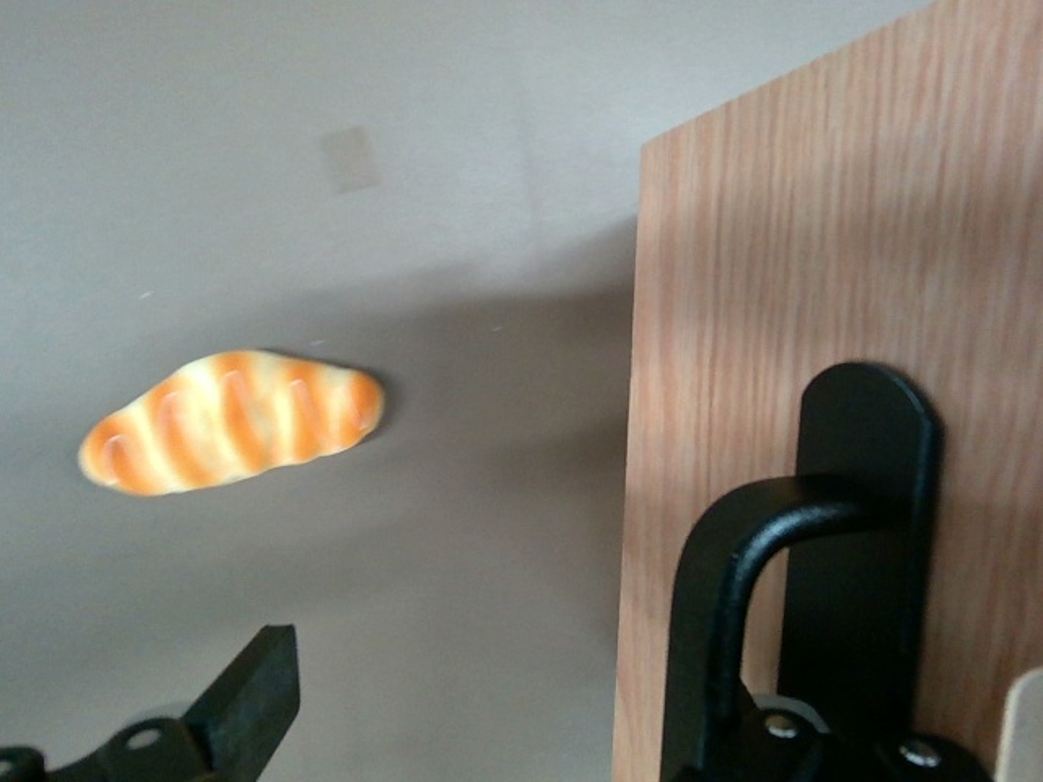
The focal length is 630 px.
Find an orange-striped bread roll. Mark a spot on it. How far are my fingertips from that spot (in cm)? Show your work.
Where the fingertips would meet: pixel (479, 603), depth ≈ 16.3 cm
Orange-striped bread roll: pixel (240, 414), depth ≈ 29.1 cm
Ahead = object depth - fingertip depth = 29.1 - 16.3 = 12.8 cm
Right of the fingertips ≈ -12.0 cm
Down from the fingertips ≈ -4.6 cm
Distance = √(ahead² + right² + down²) = √(12.8² + (-12.0)² + (-4.6)²) = 18.1 cm
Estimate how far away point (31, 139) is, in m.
0.282
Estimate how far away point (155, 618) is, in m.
0.329
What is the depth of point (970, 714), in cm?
10.2
